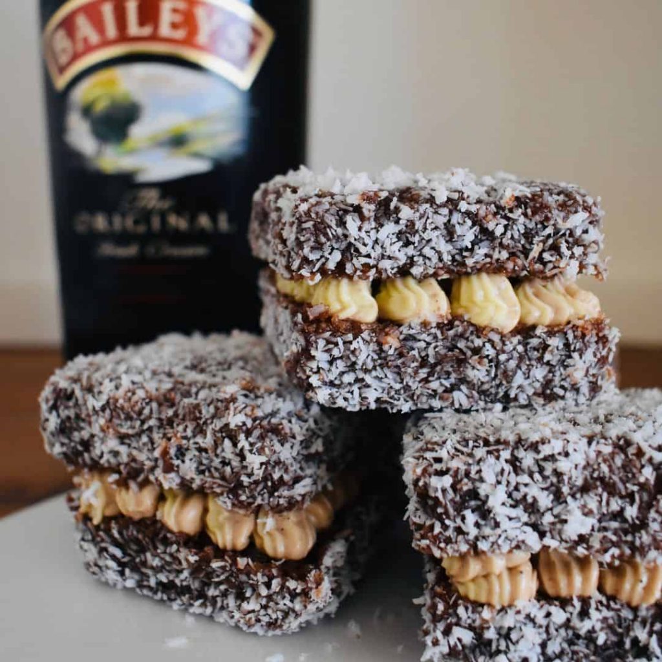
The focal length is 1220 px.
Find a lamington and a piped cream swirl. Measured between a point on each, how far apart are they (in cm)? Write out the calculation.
Lamington: pixel (432, 289), depth ≈ 22.5 cm
Piped cream swirl: pixel (555, 302), depth ≈ 22.8 cm
Offset in the image plane ≈ 2.3 cm
Depth offset = 22.8 - 22.5 = 0.3 cm
Straight-line distance = √(offset in the image plane² + depth offset²) = √(2.3² + 0.3²) = 2.3 cm
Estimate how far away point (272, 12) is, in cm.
30.9
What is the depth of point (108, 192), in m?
0.319
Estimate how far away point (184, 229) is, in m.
0.323
